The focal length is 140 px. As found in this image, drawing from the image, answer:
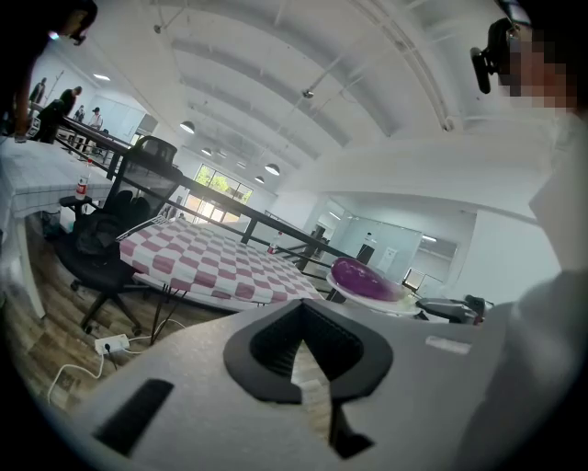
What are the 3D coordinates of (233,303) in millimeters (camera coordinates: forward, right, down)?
(1346, -690, 740)

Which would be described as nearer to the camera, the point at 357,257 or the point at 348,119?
the point at 357,257

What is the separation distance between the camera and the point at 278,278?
88.7 centimetres

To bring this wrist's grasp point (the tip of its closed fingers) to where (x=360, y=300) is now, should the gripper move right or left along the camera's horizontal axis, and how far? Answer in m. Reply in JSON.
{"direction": "right", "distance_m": 0.082}

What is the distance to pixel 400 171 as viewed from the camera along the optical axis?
78.47 inches

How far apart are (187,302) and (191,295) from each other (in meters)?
0.072

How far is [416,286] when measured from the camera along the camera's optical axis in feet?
15.750

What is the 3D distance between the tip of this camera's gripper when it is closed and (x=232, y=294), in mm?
606

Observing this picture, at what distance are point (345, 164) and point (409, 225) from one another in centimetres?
256.9

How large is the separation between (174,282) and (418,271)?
23.800ft

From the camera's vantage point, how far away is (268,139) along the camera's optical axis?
15.520 ft

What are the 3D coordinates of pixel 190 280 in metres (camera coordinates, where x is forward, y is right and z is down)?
(0.490, -0.452, 0.191)

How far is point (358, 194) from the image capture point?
9.696 ft

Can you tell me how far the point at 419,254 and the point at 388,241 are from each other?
2827mm

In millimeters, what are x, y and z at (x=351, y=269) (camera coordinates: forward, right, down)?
(199, 81, 51)

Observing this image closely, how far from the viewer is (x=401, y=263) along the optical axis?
332.2cm

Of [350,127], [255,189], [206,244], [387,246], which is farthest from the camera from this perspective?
[255,189]

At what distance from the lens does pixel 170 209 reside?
5.253m

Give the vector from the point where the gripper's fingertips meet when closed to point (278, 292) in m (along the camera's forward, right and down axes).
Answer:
(0.605, -0.108, 0.255)

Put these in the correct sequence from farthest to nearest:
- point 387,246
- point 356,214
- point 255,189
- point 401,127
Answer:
point 255,189
point 356,214
point 387,246
point 401,127

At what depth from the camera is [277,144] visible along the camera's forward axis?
16.033 feet

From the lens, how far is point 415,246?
314.7 centimetres

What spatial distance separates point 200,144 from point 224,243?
24.567 ft

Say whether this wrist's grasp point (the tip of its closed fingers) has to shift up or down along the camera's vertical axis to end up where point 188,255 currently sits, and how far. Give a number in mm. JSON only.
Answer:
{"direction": "down", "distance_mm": 46}

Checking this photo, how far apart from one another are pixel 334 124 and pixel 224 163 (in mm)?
5560

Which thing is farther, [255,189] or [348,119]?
[255,189]

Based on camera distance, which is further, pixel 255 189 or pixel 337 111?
pixel 255 189
